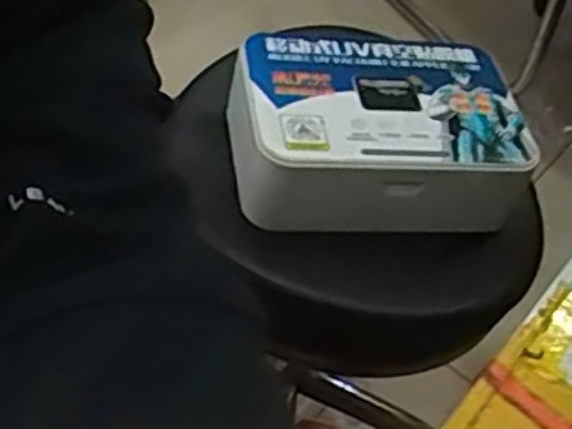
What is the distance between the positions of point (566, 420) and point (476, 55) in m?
0.54

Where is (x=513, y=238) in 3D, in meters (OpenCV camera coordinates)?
(0.183, 0.019, 0.689)

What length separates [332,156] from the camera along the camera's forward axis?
0.61m

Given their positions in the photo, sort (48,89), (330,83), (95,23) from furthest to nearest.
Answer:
(330,83)
(95,23)
(48,89)

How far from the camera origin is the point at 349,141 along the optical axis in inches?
24.55

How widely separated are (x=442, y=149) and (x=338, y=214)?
94mm

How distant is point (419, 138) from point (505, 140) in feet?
0.23

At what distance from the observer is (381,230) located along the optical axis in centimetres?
68.2

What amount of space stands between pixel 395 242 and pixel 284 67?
0.540ft

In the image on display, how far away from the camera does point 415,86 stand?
683 millimetres

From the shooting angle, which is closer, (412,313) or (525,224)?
(412,313)

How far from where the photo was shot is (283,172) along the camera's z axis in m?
0.63

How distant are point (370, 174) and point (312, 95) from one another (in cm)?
7.9

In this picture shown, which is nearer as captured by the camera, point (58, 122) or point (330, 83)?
point (58, 122)

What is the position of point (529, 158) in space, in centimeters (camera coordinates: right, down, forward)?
(18.5, -4.3, 64.7)

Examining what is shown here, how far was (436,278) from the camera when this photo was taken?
2.121 feet

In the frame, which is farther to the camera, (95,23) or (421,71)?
(421,71)

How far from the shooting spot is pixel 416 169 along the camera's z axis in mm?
627

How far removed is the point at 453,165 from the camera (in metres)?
0.63

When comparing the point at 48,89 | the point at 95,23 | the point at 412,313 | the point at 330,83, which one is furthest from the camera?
the point at 330,83

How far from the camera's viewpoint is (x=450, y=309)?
60.8 cm

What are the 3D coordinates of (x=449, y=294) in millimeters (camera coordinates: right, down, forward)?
(121, 59, 633)

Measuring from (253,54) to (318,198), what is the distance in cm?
13.6
